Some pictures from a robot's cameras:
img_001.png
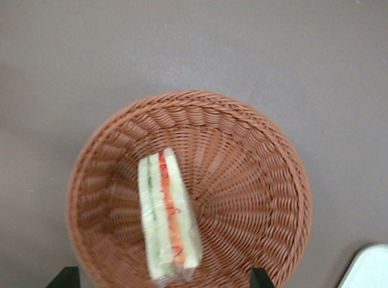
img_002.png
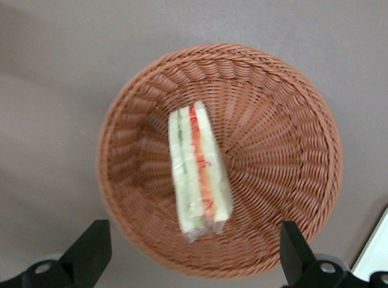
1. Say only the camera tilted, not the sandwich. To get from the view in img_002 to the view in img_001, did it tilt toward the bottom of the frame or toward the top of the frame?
toward the top of the frame
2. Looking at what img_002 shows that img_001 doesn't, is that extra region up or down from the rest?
down
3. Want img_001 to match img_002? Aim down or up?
down
